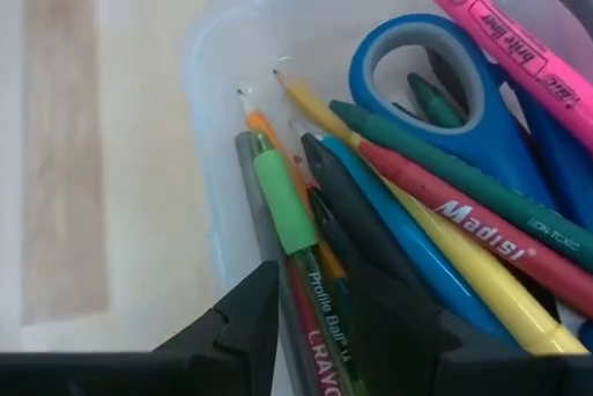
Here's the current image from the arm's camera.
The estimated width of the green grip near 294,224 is 10 mm.
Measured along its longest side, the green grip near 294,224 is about 34 mm.
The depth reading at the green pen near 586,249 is 89 mm.
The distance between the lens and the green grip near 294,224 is 117 mm.
